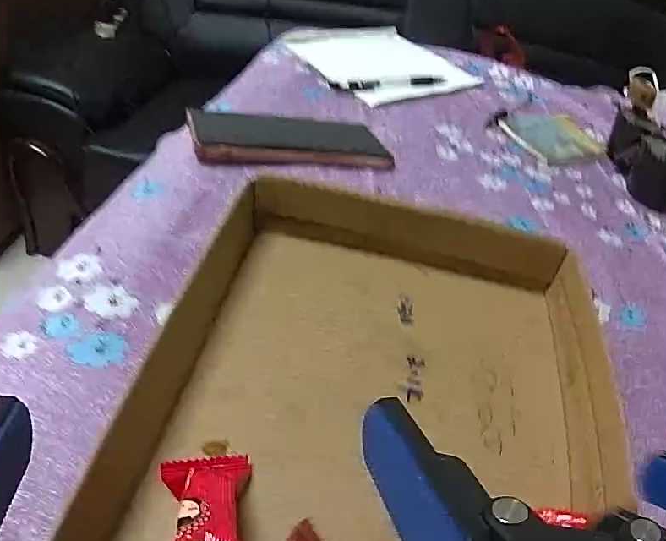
### Depth to the point at (x=424, y=66), please.
A. 0.602 m B. 0.423 m C. 0.298 m D. 0.209 m
A

### Compare the depth of the point at (x=163, y=294) and the point at (x=100, y=106). Which is farther?
A. the point at (x=100, y=106) B. the point at (x=163, y=294)
A

### How do the point at (x=513, y=193) and the point at (x=588, y=325) compare, which is closer to the camera?
A. the point at (x=513, y=193) B. the point at (x=588, y=325)
B

### How do the point at (x=195, y=341) and the point at (x=59, y=39) compare, which is closer to the camera?
A. the point at (x=195, y=341) B. the point at (x=59, y=39)
A

